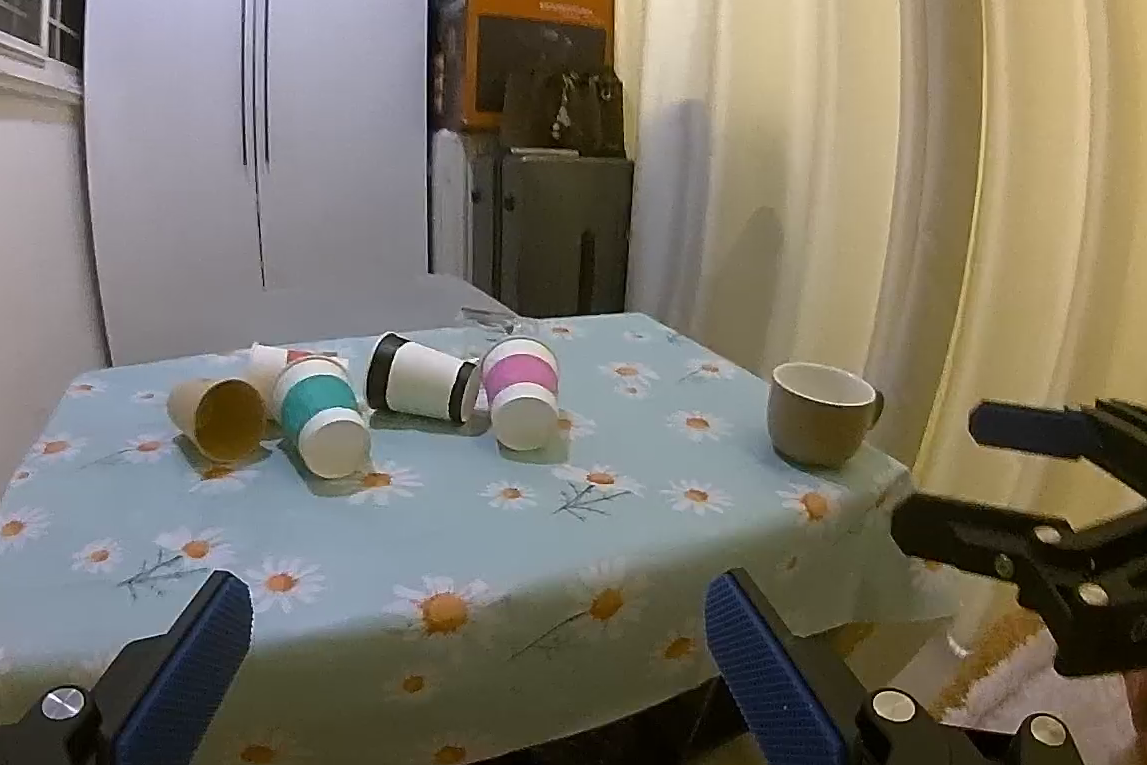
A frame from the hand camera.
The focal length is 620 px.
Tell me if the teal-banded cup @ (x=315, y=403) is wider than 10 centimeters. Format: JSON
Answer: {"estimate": false}
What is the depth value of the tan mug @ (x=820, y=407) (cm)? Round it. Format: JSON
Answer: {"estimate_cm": 45}
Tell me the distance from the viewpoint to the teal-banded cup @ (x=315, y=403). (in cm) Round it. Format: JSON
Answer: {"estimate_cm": 46}
